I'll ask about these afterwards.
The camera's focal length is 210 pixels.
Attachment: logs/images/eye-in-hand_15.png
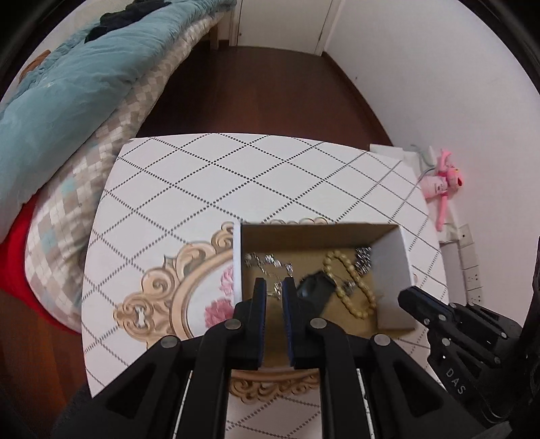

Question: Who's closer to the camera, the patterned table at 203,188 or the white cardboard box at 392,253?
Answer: white cardboard box

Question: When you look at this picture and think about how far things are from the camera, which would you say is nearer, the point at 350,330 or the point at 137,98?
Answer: point at 350,330

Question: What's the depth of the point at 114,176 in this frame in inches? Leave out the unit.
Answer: 9.4

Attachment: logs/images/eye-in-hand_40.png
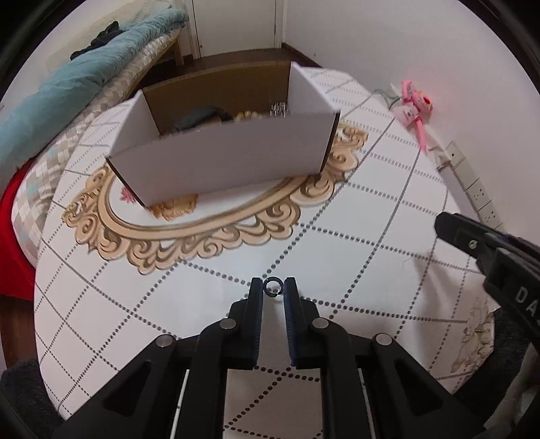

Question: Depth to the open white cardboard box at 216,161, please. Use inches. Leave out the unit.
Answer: 5.8

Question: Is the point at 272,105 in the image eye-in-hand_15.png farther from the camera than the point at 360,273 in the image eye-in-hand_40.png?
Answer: yes

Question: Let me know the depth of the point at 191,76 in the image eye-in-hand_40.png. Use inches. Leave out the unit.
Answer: 6.5

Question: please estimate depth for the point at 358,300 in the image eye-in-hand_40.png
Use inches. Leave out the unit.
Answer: 5.5

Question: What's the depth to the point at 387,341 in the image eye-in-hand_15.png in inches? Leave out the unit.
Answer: 2.6

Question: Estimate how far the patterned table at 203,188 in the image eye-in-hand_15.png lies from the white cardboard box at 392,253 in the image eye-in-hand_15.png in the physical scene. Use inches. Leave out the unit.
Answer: 9.7

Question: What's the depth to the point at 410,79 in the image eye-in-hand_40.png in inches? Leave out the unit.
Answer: 21.1

